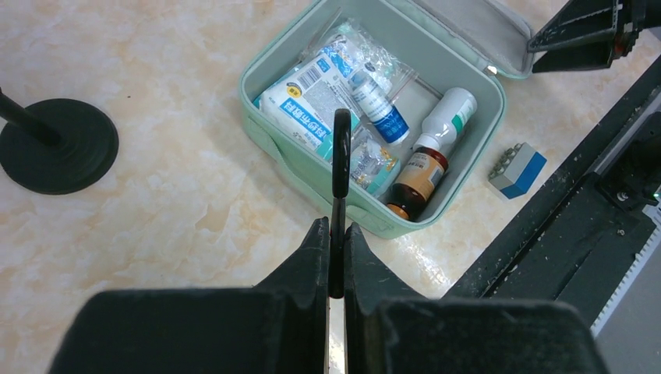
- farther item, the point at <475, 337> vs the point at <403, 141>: the point at <403, 141>
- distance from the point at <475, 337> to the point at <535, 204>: 50.7 centimetres
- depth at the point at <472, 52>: 40.0 centimetres
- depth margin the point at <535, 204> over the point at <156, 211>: 9.4 centimetres
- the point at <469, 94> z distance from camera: 42.8 centimetres
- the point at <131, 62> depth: 41.3 centimetres
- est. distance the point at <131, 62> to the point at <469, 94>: 42.5 centimetres
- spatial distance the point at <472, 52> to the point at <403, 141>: 13.2 centimetres
